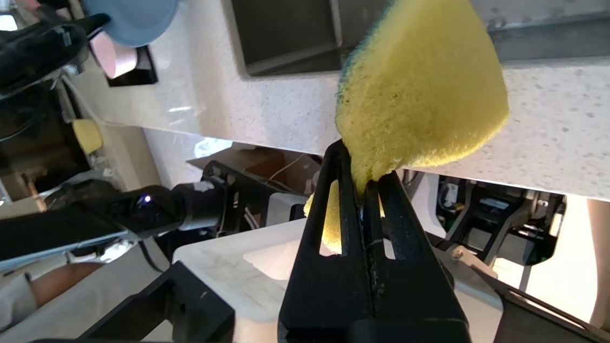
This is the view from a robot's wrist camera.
Q1. Quick one: depth of the spot at column 271, row 2 in cm? A rough figure will do.
A1. 54 cm.

Q2. Guess how far the spot at column 257, row 47 is from the lens. In cm, please. A rough figure will do.
A2. 53 cm.

Q3. how far away is the spot at column 231, row 237 from the camera in this shot
In cm, please. A rough figure will do.
A3. 40 cm.

Q4. How far apart, point to point, are the spot at column 505, row 262 and the spot at column 107, row 82 in cm? A rough figure will do.
A4. 139 cm.

Q5. Which lies at the greater depth: the spot at column 107, row 82 or the spot at column 240, row 2?
A5. The spot at column 107, row 82.

Q6. Looking at this photo, what's the depth of the spot at column 505, row 262 in cm? A rough figure will do.
A6. 120 cm.

Q7. Determine the distance from the spot at column 364, row 16 to the spot at column 271, row 2. In cm, please. A rough figure will do.
A7. 16 cm.

